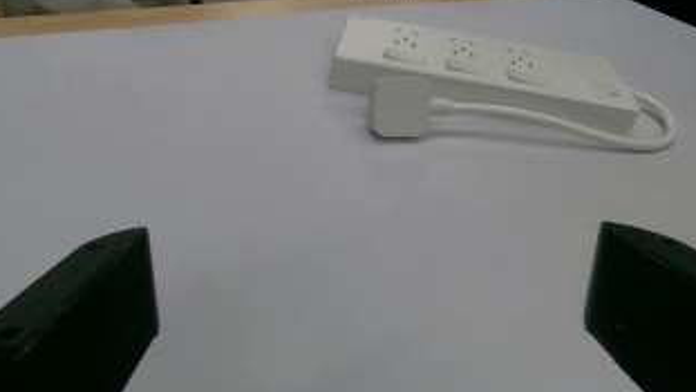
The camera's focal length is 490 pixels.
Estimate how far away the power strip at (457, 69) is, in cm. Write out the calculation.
Real span: about 21.3 cm
Opposite edges: (335, 50), (634, 98)
Span in the image = sqrt((634 - 335)^2 + (98 - 50)^2) = 303 px
Distance = focal length * real span / span in the image = 490 * 21.3 / 303 = 34.4 cm
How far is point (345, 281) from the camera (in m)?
0.22
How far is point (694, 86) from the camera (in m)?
0.42
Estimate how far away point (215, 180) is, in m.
0.26
